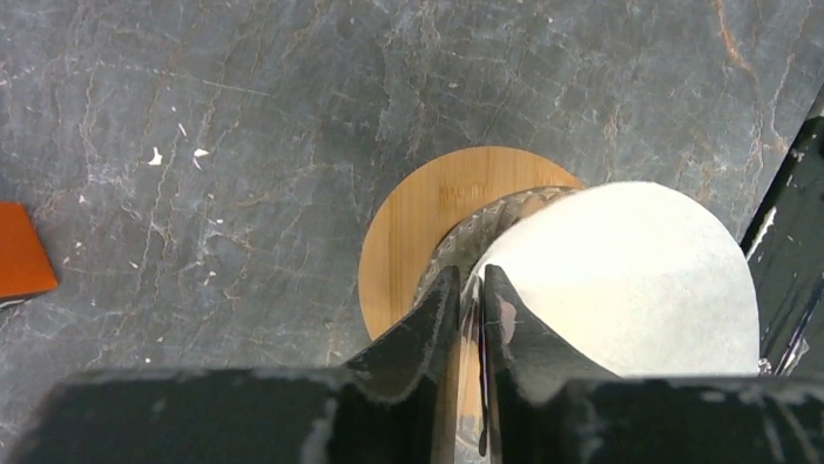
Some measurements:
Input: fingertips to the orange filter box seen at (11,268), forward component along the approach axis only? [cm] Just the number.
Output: 6
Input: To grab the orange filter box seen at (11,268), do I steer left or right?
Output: left
